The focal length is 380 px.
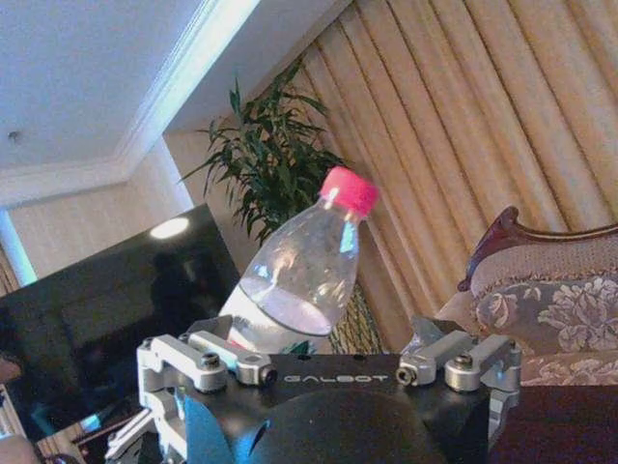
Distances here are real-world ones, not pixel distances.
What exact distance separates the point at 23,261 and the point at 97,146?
1009 millimetres

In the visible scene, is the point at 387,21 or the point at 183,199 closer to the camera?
the point at 387,21

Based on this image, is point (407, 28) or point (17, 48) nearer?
point (17, 48)

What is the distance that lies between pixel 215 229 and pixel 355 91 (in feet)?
4.25

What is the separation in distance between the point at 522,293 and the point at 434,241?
107.3cm

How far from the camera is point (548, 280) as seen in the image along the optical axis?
1.36 metres

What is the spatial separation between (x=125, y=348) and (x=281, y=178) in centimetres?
142.4

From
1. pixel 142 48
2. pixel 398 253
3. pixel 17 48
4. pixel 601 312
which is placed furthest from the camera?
pixel 398 253

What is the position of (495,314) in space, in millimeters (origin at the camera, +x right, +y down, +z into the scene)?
(727, 304, 1433)

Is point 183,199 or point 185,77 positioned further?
point 183,199

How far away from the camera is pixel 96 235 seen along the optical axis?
3.00 m

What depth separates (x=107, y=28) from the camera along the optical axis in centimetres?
185.9

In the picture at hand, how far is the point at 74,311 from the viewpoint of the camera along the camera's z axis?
2.29m

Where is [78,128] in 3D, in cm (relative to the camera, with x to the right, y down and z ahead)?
(-156.5, -73.9, 259.2)

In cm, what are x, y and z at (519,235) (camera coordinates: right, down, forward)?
(90.8, 0.2, 158.7)

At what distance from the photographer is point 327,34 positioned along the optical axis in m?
2.50

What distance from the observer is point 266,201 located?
6.970 feet

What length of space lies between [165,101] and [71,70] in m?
0.62

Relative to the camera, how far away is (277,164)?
82.15 inches

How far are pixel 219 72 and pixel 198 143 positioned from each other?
0.75 metres

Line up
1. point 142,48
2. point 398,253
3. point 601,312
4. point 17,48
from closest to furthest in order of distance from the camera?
point 601,312, point 17,48, point 142,48, point 398,253

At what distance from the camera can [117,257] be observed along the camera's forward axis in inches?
92.90

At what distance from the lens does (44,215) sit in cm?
281.9
